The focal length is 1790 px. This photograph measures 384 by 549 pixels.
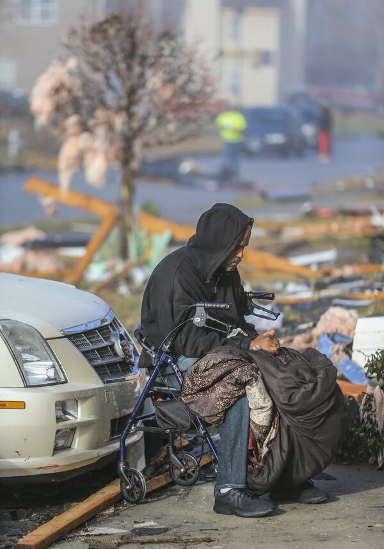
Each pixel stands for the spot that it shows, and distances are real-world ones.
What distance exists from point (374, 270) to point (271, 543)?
544 inches

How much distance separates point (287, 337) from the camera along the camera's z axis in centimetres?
1505

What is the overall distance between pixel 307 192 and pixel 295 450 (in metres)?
25.7

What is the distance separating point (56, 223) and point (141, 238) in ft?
25.3

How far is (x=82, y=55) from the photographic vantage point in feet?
83.1

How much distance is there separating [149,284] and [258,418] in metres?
1.19

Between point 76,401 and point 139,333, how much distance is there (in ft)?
2.84

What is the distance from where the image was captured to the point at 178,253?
411 inches

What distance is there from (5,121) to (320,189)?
6.39 metres

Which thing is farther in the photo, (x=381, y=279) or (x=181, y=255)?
(x=381, y=279)

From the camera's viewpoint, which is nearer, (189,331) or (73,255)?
(189,331)

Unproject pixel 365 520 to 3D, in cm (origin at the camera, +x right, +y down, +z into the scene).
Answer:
(94, 132, 963)

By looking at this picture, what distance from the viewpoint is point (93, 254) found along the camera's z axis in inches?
985

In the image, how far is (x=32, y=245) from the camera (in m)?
30.2

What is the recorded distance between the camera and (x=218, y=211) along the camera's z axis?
10.1 meters

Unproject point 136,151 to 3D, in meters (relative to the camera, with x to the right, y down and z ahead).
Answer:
(-0.80, -1.79, 25.97)

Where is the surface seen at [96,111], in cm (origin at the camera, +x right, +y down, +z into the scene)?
(-138, -234, 2575)

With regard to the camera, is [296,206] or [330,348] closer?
[330,348]

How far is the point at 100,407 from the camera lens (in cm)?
1027

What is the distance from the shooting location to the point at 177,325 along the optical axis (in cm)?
998

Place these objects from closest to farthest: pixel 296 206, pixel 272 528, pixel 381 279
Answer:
pixel 272 528
pixel 381 279
pixel 296 206

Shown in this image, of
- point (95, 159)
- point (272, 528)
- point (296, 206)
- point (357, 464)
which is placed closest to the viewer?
point (272, 528)

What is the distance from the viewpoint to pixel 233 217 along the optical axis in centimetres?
1010
